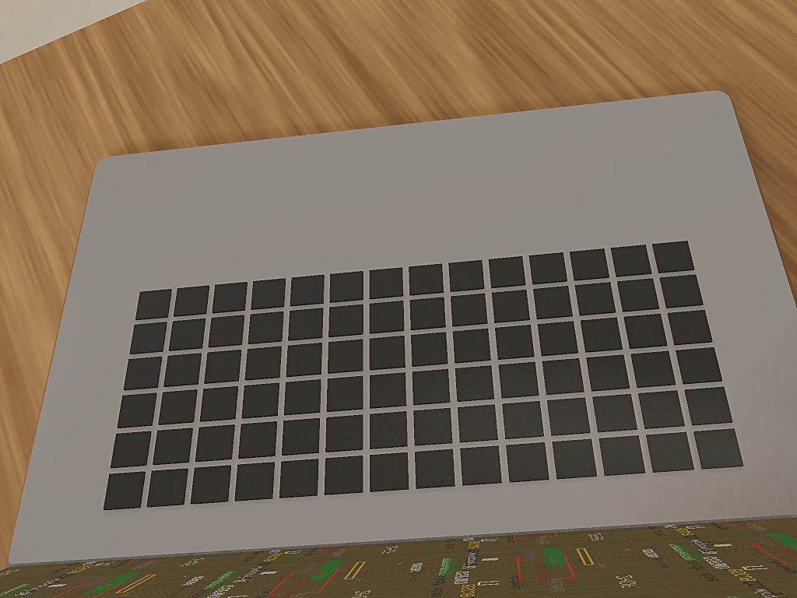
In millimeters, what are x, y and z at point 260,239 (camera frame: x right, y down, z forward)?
(-69, -30, 448)

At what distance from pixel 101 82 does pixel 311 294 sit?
23.0cm

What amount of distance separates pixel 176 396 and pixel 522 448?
0.156 metres

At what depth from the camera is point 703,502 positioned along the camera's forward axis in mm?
347

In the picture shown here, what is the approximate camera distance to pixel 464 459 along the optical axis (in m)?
0.369

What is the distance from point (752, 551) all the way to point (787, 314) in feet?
0.476

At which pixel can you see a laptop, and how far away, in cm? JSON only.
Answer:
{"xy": [424, 368], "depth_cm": 39.6}

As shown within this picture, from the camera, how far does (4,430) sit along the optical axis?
1.383 feet

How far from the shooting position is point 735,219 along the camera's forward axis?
1.369 ft

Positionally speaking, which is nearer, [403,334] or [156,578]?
[156,578]

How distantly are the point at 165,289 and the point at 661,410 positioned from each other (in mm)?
239

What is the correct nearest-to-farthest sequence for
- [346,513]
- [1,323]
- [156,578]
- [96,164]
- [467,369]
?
1. [156,578]
2. [346,513]
3. [467,369]
4. [1,323]
5. [96,164]

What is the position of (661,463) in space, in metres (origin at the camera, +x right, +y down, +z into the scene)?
(0.105, 0.066, 0.357)

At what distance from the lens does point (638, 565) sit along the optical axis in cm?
26.7

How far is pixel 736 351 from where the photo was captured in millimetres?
380

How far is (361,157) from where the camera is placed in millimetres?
470

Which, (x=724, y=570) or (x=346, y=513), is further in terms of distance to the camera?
(x=346, y=513)

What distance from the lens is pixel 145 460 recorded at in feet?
1.272
